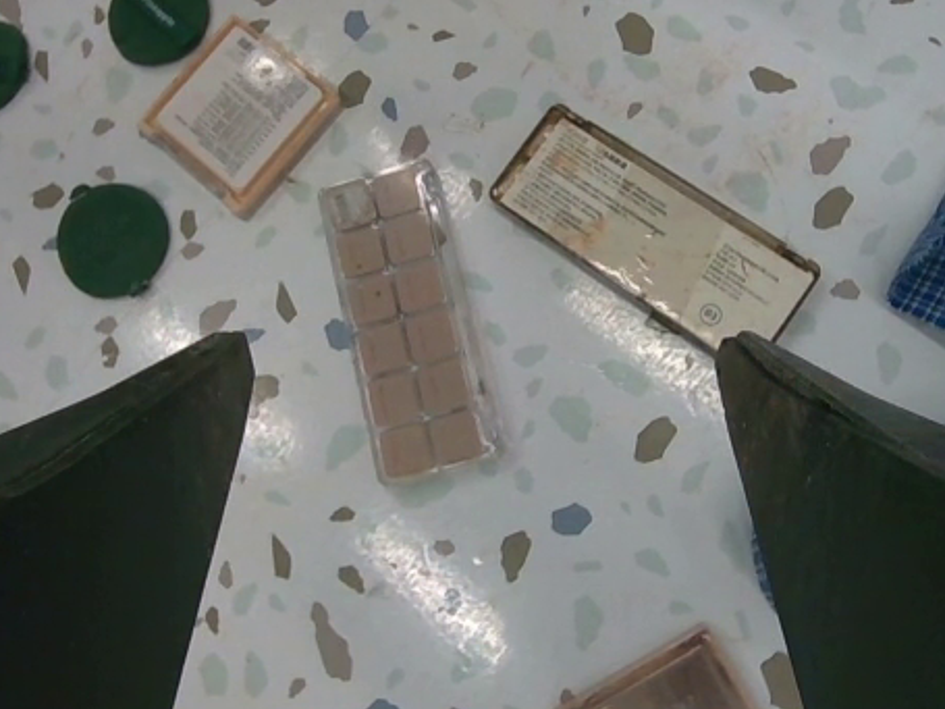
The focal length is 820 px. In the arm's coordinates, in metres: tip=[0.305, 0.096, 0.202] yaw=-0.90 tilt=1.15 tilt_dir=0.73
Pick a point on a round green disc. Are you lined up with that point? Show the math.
Round green disc: at (113, 235)
Spot straight below the gripper: (552, 421)
Gap right in the image ≈ -0.198 m
Gap up in the image ≈ 0.083 m
Image right, in the arm's axes = (cos(yaw), sin(yaw)) = (cos(-0.90), sin(-0.90)) = (0.622, -0.783)
Image up, in the arm's axes = (-sin(yaw), cos(yaw)) = (0.783, 0.622)
Move = gap right × image right + gap up × image up = -0.198 × (0.622, -0.783) + 0.083 × (0.783, 0.622) = (-0.058, 0.207) m
New position = tip + move = (0.305, 0.096) + (-0.058, 0.207) = (0.247, 0.303) m
Length of the move = √((-0.058)² + 0.207²) = 0.215 m
Lined up (within 0.02 m)? 0.215 ≥ 0.02, so no
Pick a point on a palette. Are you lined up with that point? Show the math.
Palette: at (385, 221)
Spot straight below the gripper: (552, 421)
Gap right in the image ≈ -0.069 m
Gap up in the image ≈ 0.083 m
Image right, in the arm's axes = (cos(yaw), sin(yaw)) = (cos(-0.90), sin(-0.90)) = (0.622, -0.783)
Image up, in the arm's axes = (-sin(yaw), cos(yaw)) = (0.783, 0.622)
Move = gap right × image right + gap up × image up = -0.069 × (0.622, -0.783) + 0.083 × (0.783, 0.622) = (0.022, 0.106) m
New position = tip + move = (0.305, 0.096) + (0.022, 0.106) = (0.327, 0.202) m
Length of the move = √(0.022² + 0.106²) = 0.108 m
Lined up (within 0.02 m)? 0.108 ≥ 0.02, so no
